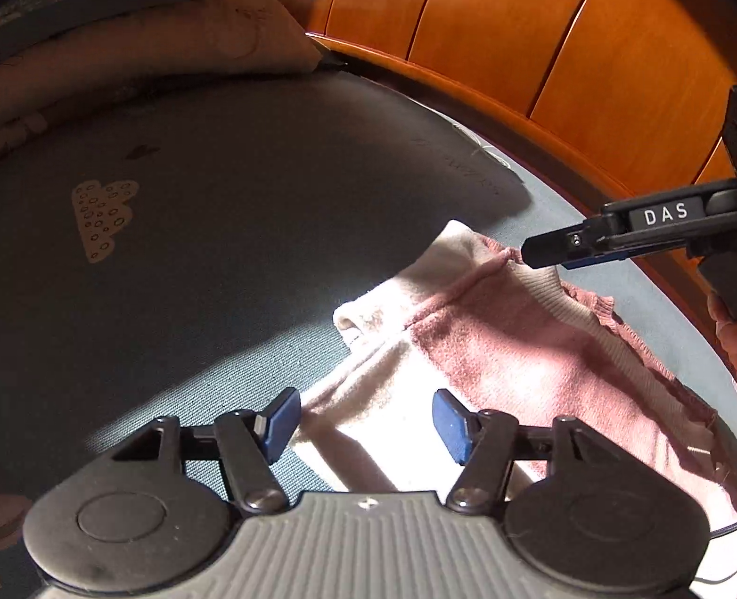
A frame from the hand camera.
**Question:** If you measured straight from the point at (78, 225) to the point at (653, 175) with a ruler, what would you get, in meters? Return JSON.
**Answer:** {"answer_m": 0.643}

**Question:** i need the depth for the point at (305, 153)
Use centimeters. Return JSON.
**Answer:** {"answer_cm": 34.6}

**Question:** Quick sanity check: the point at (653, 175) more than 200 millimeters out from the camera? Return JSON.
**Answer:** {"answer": true}

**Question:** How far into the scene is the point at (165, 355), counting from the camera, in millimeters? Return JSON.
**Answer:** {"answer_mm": 175}

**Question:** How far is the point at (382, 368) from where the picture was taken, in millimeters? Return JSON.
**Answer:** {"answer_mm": 196}

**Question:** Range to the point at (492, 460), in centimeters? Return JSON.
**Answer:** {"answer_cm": 6.8}

